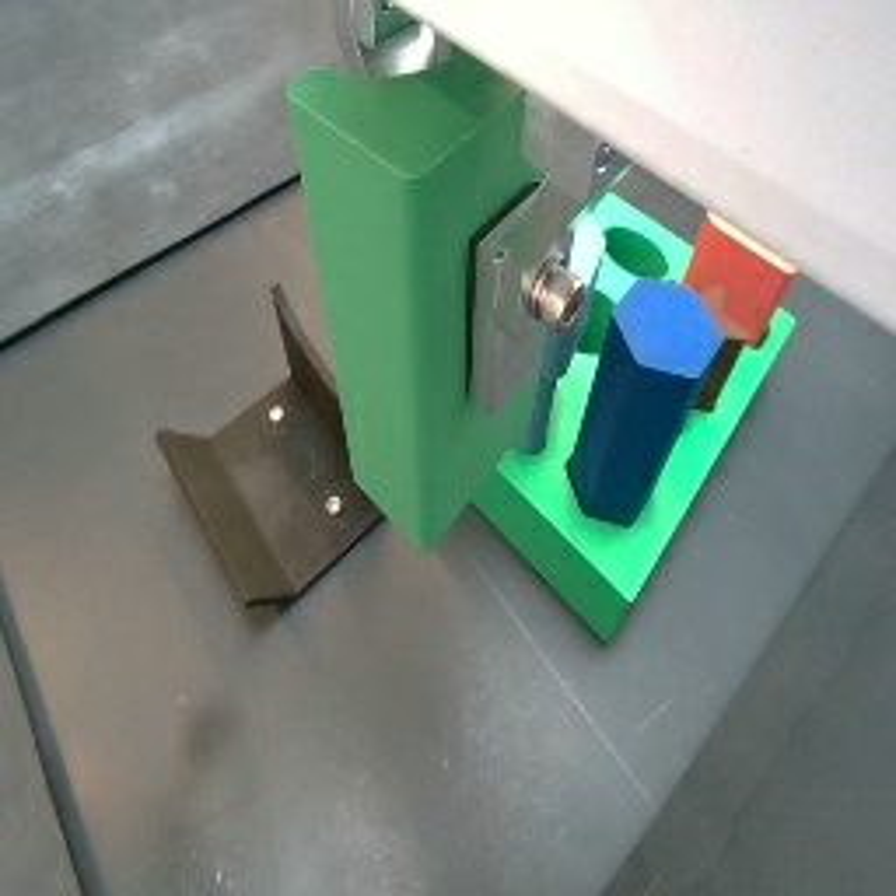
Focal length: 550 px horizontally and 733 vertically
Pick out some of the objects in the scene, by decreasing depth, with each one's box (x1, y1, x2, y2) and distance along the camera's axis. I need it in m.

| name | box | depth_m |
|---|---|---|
| black metal bracket | [158, 287, 382, 606] | 0.377 |
| red block | [682, 214, 794, 346] | 0.365 |
| green block with holes | [476, 196, 794, 640] | 0.307 |
| blue hexagonal prism | [567, 280, 724, 525] | 0.246 |
| green block with holes | [290, 52, 539, 546] | 0.095 |

